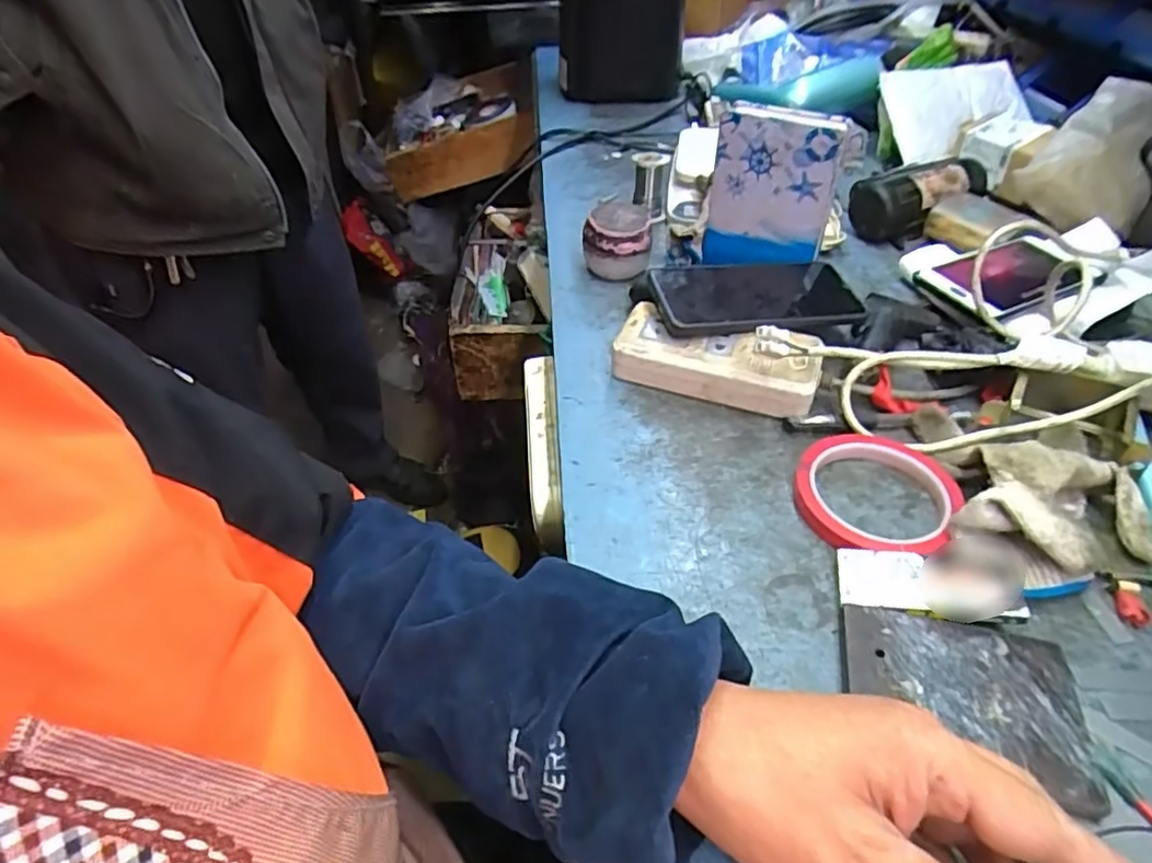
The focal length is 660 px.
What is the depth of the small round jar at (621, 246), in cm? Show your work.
Endpoints: (616, 200), (616, 282)
Actual size: about 7.5 cm
Size in the image = 282 - 200 = 82 px
Distance from the camera = focal length * actual size / size in the image = 660 * 7.5 / 82 = 60.4 cm
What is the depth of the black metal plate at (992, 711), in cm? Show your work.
Endpoints: (840, 636), (1106, 785)
Actual size: about 14.6 cm
Size in the image = sqrt((1106 - 840)^2 + (785 - 636)^2) = 305 px
Distance from the camera = focal length * actual size / size in the image = 660 * 14.6 / 305 = 31.6 cm
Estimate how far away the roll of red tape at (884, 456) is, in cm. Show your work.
Endpoints: (793, 495), (963, 495)
Actual size: about 10.7 cm
Size in the image = 963 - 793 = 170 px
Distance from the camera = focal length * actual size / size in the image = 660 * 10.7 / 170 = 41.5 cm
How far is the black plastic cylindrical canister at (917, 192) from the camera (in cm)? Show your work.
Endpoints: (849, 220), (987, 179)
Actual size: about 14.6 cm
Size in the image = sqrt((987 - 849)^2 + (220 - 179)^2) = 144 px
Distance from the camera = focal length * actual size / size in the image = 660 * 14.6 / 144 = 66.9 cm
